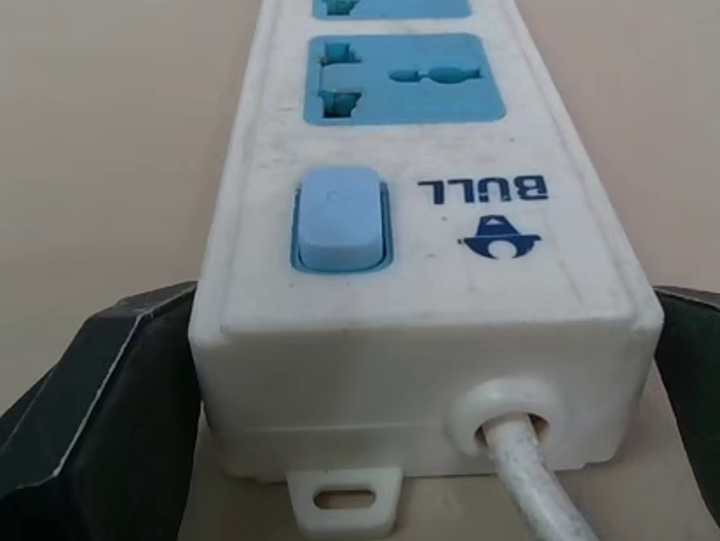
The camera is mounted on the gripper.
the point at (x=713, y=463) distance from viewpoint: 83 millimetres
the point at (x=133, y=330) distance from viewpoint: 78 millimetres
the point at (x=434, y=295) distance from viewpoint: 81 millimetres
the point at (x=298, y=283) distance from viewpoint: 82 millimetres
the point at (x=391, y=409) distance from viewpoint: 87 millimetres
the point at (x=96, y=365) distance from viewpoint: 71 millimetres
